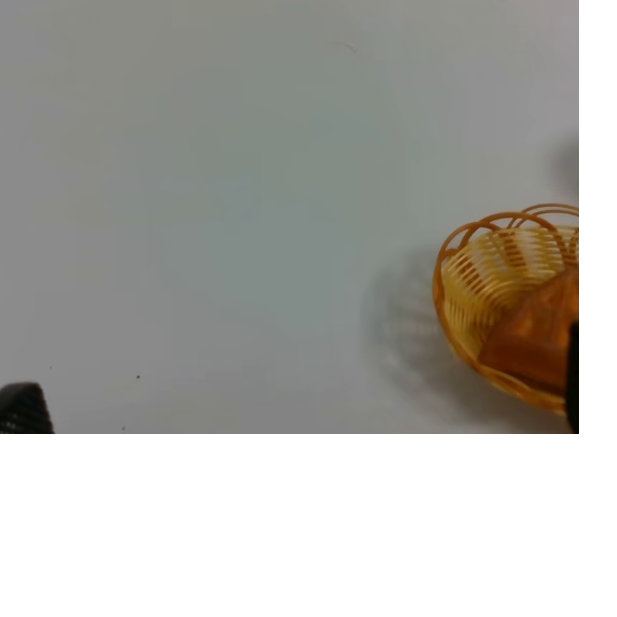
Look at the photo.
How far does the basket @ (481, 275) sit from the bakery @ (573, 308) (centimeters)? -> I get 5.2 centimeters.
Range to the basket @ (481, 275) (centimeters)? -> I'd say 36.6 centimeters.
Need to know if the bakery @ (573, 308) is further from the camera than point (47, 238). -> no
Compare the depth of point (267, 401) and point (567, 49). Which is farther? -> Point (567, 49) lies farther out.
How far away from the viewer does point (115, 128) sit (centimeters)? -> I'd say 50.6 centimeters.
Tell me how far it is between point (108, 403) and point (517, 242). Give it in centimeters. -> I get 24.2 centimeters.
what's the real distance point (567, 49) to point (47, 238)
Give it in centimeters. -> 41.6 centimeters or so.
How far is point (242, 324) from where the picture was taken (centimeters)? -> 38.7 centimeters or so.
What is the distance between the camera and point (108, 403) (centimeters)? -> 36.4 centimeters, roughly.
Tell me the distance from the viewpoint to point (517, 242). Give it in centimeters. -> 36.6 centimeters.
